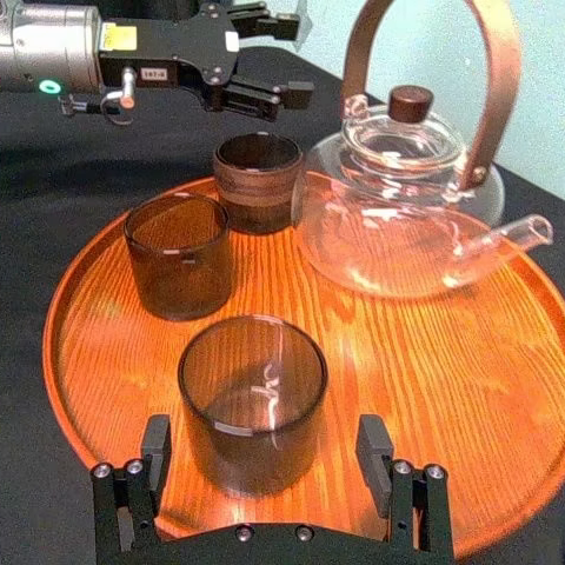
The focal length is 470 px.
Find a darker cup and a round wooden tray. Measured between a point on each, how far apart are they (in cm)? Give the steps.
Darker cup: at (177, 232), depth ≈ 33.5 cm
Round wooden tray: at (474, 373), depth ≈ 27.1 cm
Difference across the image ≈ 20.6 cm
Depth difference = 33.5 - 27.1 = 6.4 cm
Straight-line distance = √(difference across the image² + depth difference²) = √(20.6² + 6.4²) = 21.6 cm
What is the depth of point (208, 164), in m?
0.48
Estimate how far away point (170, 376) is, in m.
0.28
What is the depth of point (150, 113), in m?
0.59
